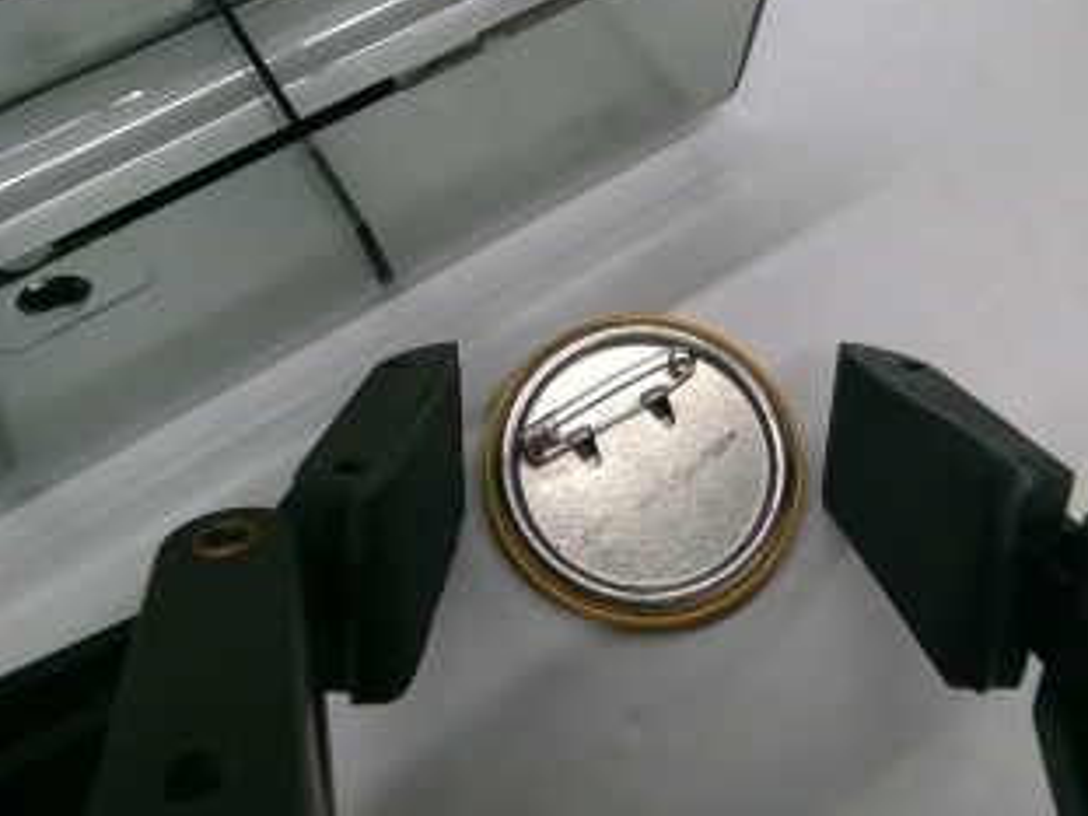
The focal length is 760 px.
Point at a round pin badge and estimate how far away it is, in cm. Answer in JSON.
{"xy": [641, 457], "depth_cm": 10.6}
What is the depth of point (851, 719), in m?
0.096
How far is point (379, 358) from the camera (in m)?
0.112
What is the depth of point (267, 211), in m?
0.078
